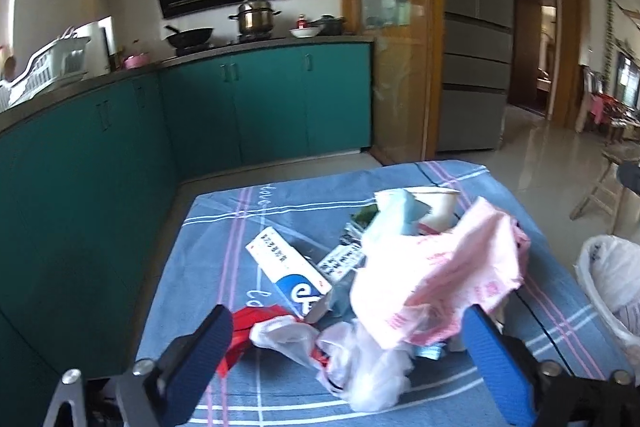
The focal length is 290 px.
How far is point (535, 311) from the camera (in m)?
0.268
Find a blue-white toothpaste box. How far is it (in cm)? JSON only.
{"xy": [299, 280], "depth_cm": 28.4}
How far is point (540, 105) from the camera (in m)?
3.841
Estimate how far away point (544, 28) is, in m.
3.219
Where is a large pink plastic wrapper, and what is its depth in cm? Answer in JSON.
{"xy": [412, 293], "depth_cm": 18.1}
